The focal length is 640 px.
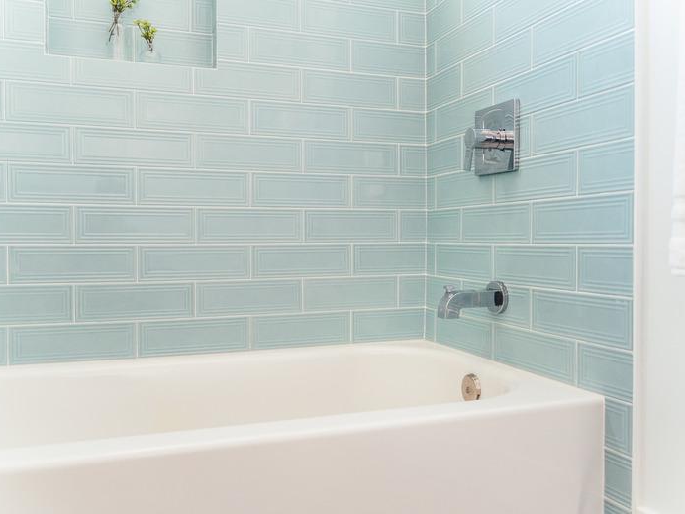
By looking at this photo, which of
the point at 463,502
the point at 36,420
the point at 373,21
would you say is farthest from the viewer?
the point at 373,21

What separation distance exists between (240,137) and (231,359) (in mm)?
703

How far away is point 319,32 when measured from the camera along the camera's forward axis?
214cm

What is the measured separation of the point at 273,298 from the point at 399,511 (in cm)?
100

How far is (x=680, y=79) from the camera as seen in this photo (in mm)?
1094

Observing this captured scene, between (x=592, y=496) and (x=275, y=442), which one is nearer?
(x=275, y=442)

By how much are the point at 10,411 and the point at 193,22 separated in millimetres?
1306

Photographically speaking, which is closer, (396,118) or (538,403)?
(538,403)

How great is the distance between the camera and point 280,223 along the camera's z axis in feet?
6.90

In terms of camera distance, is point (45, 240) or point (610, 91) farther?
point (45, 240)

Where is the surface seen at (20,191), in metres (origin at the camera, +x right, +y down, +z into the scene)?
(-0.92, -0.19, 1.84)

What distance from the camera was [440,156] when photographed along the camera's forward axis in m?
2.20

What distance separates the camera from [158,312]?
1986mm

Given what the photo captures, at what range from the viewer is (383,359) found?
214 centimetres

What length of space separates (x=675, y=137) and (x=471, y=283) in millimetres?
945

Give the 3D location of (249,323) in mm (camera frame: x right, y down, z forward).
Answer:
(-300, 215, 2081)

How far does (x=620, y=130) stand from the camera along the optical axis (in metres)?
1.40

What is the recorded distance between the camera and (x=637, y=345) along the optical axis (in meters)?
1.35

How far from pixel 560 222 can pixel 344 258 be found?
799 mm

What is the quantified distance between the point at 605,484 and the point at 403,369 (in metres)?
0.79

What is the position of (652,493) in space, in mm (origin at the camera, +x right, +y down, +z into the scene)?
(643, 490, 1329)

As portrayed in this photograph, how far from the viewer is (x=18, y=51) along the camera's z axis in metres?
1.84

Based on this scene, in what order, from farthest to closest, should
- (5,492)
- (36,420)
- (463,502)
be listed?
(36,420), (463,502), (5,492)
